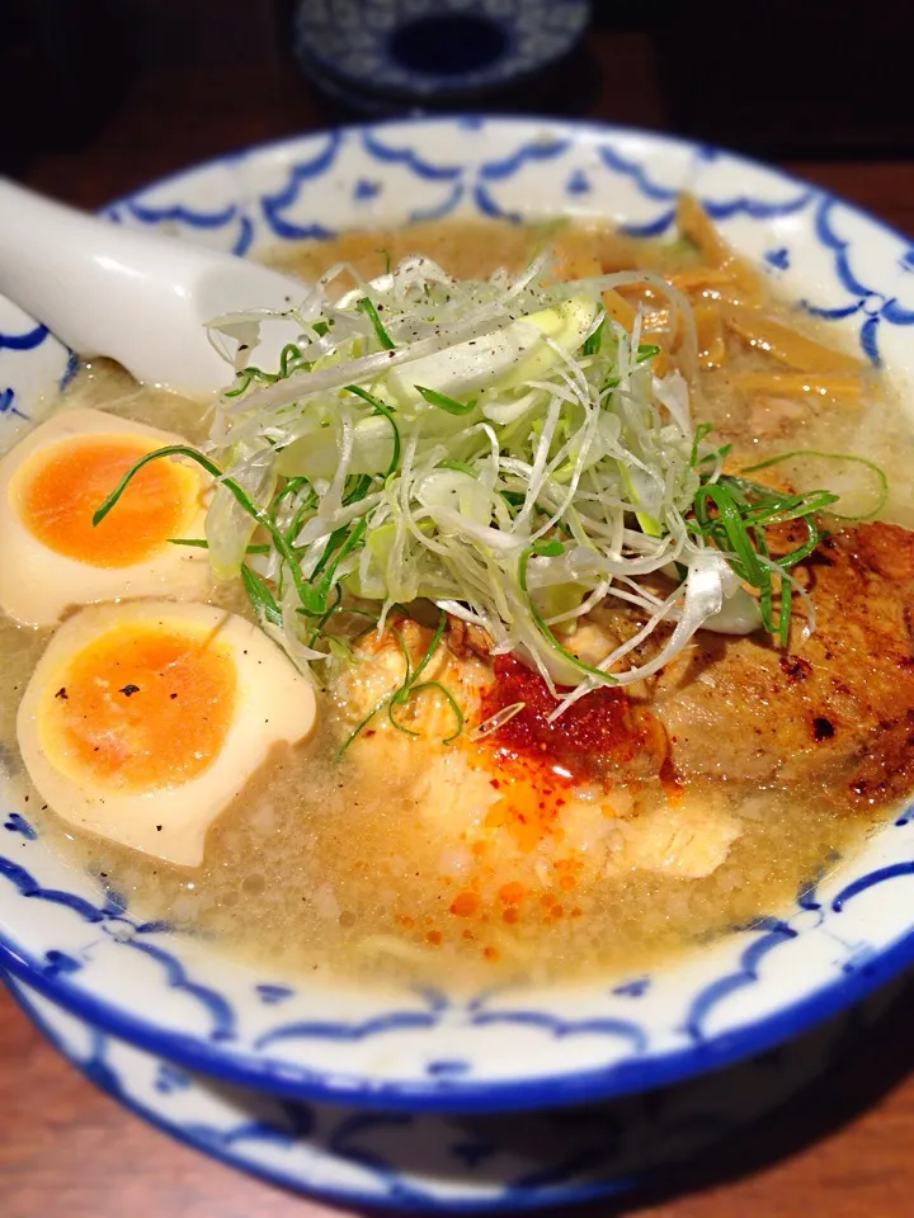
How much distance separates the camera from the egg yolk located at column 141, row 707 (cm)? 24.3 cm
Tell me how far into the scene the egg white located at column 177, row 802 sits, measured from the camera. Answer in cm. 23.6 cm
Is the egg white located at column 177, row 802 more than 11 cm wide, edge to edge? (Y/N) N
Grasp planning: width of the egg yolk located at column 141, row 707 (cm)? 3.3 cm
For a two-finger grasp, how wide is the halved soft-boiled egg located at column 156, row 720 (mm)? 44 mm
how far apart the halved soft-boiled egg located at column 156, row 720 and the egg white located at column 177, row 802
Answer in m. 0.014 m
